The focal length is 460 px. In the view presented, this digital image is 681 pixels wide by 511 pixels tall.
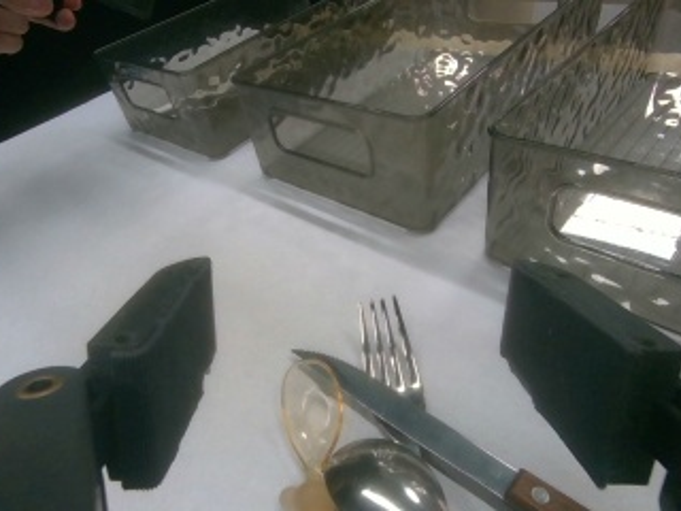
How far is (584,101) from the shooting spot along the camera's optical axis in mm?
289

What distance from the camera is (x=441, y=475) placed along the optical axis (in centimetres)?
17.7

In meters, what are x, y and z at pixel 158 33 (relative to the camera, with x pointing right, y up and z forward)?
(-0.183, 0.224, 0.455)

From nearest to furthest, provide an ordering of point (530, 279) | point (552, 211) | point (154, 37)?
point (530, 279) → point (552, 211) → point (154, 37)

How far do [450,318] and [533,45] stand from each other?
187 millimetres

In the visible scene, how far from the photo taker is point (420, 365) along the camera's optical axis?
0.21 metres

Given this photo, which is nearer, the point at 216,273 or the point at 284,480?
the point at 284,480

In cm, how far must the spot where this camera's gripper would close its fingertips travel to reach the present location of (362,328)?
12.4

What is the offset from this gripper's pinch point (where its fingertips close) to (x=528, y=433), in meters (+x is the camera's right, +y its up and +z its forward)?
(0.070, -0.063, 0.071)

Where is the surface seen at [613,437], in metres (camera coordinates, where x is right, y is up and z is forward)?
(0.041, -0.028, 0.072)

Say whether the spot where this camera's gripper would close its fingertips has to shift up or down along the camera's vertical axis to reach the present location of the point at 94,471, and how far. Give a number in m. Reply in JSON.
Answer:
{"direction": "down", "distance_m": 0.017}

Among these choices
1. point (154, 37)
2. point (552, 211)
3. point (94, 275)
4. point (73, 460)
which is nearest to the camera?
point (73, 460)

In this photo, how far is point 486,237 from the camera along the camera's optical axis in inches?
9.82

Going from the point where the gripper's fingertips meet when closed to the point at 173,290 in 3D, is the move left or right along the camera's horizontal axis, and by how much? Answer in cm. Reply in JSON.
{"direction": "left", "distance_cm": 3.3}

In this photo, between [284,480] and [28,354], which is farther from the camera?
[28,354]

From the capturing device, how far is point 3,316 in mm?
280

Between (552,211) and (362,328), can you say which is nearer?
(552,211)

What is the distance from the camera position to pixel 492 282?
9.61 inches

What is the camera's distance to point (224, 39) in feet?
1.69

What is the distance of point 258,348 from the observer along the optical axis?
0.23 m

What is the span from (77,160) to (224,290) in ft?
0.87

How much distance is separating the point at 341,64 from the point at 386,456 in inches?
12.39

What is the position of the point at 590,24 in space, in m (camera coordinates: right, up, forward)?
(0.193, 0.179, 0.366)

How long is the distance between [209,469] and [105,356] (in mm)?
149

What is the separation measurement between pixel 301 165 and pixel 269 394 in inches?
6.34

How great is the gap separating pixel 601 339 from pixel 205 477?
170 millimetres

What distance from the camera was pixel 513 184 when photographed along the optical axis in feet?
0.70
